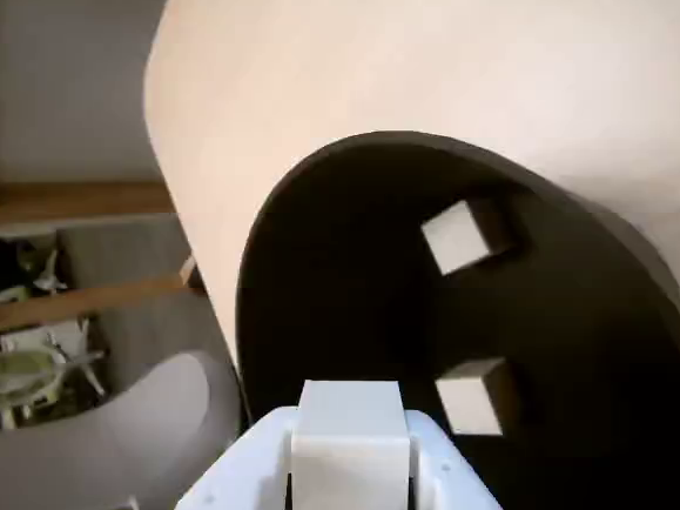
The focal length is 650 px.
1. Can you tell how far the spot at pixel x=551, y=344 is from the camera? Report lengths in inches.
8.1 in.
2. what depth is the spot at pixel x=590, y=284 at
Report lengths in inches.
7.5 in.
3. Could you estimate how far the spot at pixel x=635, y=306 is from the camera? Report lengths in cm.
17.8 cm.
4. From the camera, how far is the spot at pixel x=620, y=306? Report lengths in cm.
18.3 cm.
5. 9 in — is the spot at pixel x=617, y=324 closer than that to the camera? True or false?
True.
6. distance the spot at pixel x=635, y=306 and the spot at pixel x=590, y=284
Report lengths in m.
0.018 m.
